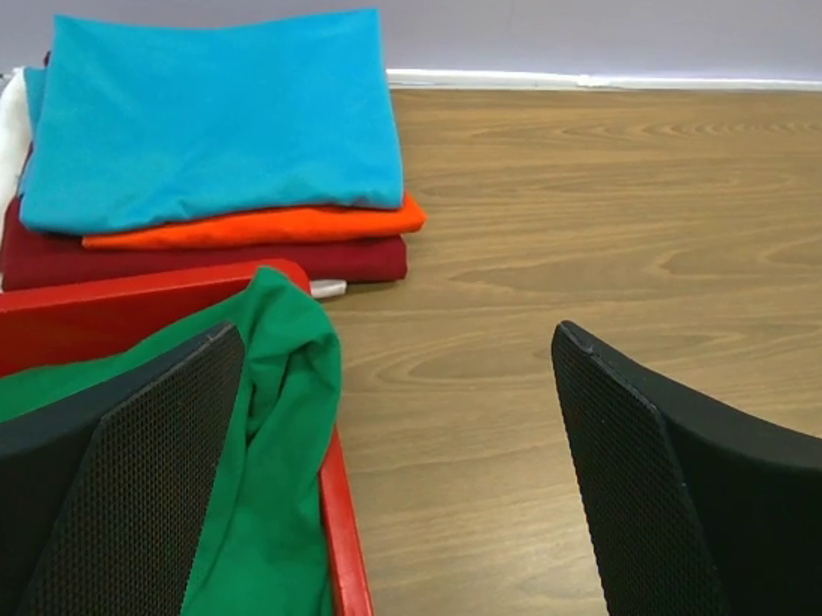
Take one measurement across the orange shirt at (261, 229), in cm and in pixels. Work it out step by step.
True size: about 22.1 cm
Edge pixels: (99, 249), (423, 211)
Apparent size = sqrt((423 - 99)^2 + (249 - 211)^2) = 326 px
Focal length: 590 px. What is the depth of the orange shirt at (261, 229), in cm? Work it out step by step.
Depth = focal length * true size / apparent size = 590 * 22.1 / 326 = 40.0 cm
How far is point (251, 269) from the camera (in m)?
0.356
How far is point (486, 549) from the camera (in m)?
0.356
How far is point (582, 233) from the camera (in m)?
0.517
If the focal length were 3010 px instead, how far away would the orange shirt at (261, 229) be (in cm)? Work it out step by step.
Depth = focal length * true size / apparent size = 3010 * 22.1 / 326 = 204.1 cm
